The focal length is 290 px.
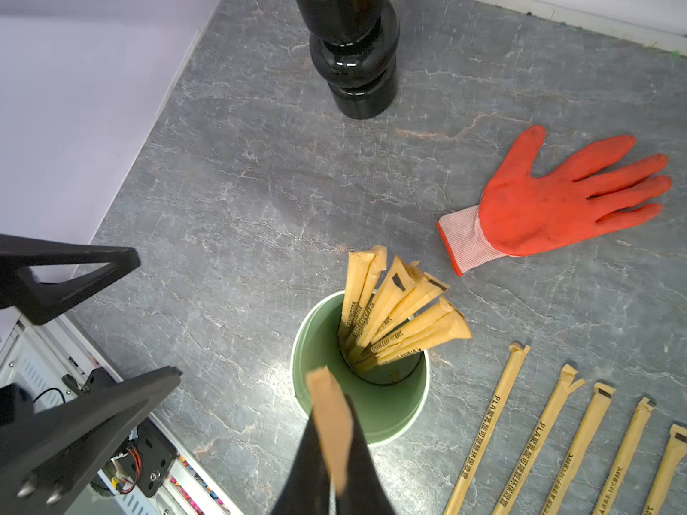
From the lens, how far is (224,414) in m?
0.400

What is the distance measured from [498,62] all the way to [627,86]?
0.137m

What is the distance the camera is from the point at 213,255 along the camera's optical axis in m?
0.433

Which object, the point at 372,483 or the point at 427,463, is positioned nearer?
the point at 372,483

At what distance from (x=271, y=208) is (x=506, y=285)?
0.317 m

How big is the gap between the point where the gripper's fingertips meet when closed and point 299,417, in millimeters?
317

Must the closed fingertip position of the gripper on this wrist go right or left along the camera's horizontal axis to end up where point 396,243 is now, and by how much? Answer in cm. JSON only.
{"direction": "right", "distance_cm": 7.1}

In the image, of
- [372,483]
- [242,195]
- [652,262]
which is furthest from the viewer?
[242,195]

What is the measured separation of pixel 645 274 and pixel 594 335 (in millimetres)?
77

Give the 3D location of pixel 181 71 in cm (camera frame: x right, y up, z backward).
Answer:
(-29.1, 31.1, -49.5)

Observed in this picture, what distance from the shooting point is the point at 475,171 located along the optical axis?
0.361 m

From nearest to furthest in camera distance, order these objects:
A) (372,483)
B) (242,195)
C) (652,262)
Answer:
1. (372,483)
2. (652,262)
3. (242,195)

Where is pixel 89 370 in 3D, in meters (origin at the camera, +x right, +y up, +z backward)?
(-0.423, -0.175, -0.464)

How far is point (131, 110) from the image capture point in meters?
0.473

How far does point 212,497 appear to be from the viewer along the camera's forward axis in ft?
1.292

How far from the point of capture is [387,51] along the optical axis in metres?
0.307

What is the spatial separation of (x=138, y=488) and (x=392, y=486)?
0.358m

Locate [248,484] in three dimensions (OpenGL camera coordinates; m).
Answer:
(-0.126, -0.278, -0.380)

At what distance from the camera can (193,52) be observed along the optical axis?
0.493 meters

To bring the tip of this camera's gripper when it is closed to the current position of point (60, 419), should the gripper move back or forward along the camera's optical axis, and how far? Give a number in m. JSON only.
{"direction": "forward", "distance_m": 0.021}

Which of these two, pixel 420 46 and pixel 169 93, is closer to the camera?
pixel 420 46

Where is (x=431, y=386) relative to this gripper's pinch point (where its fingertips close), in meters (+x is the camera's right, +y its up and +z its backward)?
(0.105, -0.091, -0.249)

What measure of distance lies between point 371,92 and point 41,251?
0.341 metres

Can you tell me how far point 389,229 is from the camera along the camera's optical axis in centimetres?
37.6

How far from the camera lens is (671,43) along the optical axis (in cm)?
33.1

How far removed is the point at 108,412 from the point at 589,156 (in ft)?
1.510
